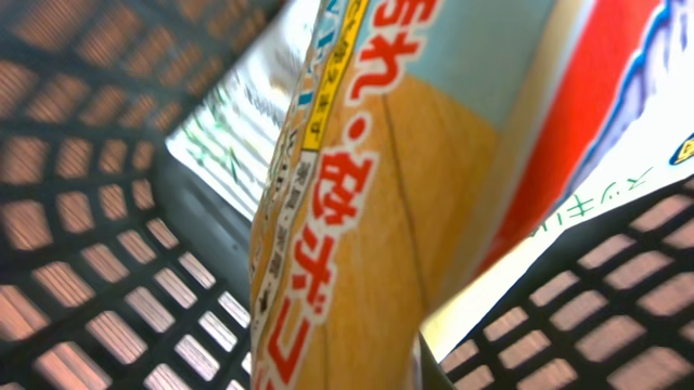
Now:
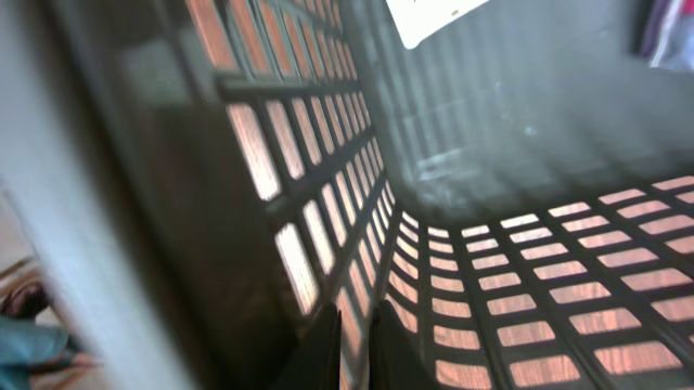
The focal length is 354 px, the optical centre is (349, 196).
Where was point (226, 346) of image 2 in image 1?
on the gripper
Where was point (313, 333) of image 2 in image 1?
on the gripper
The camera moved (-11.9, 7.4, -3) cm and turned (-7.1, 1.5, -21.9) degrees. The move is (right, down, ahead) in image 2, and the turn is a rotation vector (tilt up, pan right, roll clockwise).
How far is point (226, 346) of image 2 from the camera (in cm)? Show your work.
In image 1: it moves with the camera, so can't triangulate
Depth by eye ≈ 6.8 cm
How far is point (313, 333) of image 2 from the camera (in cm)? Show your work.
In image 1: it moves with the camera, so can't triangulate
Depth by eye ≈ 7.3 cm
